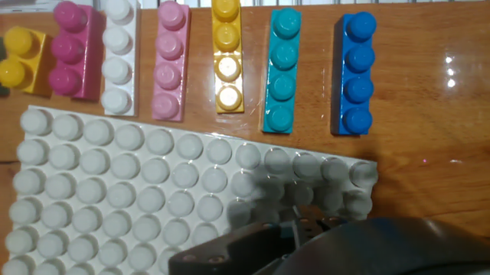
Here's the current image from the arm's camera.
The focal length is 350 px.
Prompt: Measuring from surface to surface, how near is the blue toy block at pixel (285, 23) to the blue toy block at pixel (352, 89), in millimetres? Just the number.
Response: 45

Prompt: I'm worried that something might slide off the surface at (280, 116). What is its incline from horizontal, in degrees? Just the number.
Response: 4

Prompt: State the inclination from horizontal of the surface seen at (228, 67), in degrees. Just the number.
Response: 6

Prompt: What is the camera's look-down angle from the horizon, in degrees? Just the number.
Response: 88

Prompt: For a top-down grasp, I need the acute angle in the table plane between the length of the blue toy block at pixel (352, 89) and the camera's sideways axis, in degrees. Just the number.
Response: 88

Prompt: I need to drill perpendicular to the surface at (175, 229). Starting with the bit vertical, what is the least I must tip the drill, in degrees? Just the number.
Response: 9

